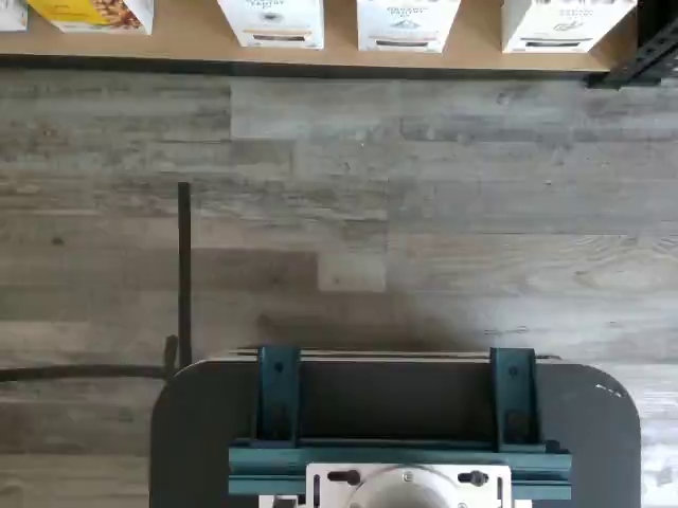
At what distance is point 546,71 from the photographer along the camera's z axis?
932 millimetres

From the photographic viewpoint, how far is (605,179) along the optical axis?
3.236 ft

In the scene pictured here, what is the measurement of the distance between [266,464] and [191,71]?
2.149 feet

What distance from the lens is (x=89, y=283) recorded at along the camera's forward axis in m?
1.007

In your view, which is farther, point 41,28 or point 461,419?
point 41,28

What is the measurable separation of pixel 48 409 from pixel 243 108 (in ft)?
1.842

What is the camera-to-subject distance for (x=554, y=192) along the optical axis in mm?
987

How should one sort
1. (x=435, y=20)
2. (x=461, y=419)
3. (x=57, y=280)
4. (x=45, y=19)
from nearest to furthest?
(x=461, y=419) < (x=435, y=20) < (x=45, y=19) < (x=57, y=280)

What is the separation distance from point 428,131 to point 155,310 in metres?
0.510

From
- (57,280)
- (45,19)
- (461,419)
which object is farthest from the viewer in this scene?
(57,280)

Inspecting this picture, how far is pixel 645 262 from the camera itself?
0.985 meters

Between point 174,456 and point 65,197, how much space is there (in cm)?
54.0

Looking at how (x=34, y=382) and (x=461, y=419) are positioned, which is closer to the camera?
(x=461, y=419)

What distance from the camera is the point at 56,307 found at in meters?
1.009

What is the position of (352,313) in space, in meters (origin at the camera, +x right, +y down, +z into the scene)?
(0.006, 0.075, 0.993)

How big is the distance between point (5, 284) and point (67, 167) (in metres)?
0.207

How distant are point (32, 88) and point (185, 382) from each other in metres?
0.628

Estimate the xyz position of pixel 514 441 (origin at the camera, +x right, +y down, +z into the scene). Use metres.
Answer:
(0.156, 0.165, 0.601)

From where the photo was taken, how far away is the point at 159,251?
3.294 ft

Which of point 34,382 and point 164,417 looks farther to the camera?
point 34,382

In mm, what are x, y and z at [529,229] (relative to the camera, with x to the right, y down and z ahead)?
(279, -56, 987)

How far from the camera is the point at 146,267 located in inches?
39.56

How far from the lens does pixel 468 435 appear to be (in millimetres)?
633
